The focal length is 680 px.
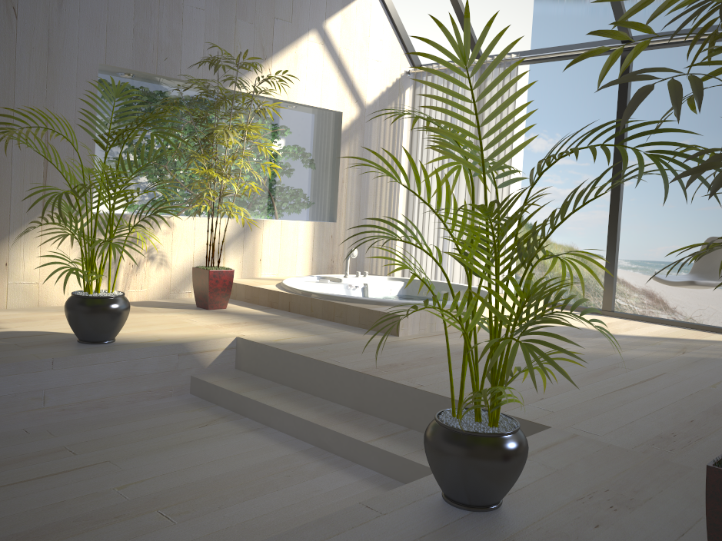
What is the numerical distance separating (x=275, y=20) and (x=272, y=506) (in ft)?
13.5

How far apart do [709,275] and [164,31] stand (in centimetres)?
402

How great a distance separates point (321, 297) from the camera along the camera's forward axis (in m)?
4.41

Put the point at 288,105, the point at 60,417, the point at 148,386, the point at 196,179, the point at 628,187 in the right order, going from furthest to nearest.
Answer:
1. the point at 628,187
2. the point at 288,105
3. the point at 196,179
4. the point at 148,386
5. the point at 60,417

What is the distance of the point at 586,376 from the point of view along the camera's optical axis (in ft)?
10.5

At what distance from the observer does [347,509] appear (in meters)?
1.65

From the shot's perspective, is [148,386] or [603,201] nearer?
[148,386]

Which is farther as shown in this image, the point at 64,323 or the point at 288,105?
the point at 288,105

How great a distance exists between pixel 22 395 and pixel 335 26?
4.06 m

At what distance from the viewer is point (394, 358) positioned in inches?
132

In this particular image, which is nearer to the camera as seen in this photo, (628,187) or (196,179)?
(196,179)

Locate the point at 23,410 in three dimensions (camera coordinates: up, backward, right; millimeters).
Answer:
(-588, -2885, -1418)

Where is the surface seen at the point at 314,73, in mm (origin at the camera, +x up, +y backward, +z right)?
(1652, -5629, -393)

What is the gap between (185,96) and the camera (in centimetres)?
484

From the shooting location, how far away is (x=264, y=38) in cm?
523

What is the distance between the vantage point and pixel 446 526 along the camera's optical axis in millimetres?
1594

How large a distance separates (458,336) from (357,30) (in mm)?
3200

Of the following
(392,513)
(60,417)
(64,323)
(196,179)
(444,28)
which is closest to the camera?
(444,28)

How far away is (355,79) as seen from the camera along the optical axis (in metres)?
5.98

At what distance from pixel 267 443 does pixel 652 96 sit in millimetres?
13908

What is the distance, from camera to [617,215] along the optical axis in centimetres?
525

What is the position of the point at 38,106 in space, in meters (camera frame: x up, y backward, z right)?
(1.00, -4.08, -1.96)

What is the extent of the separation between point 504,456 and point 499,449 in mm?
17
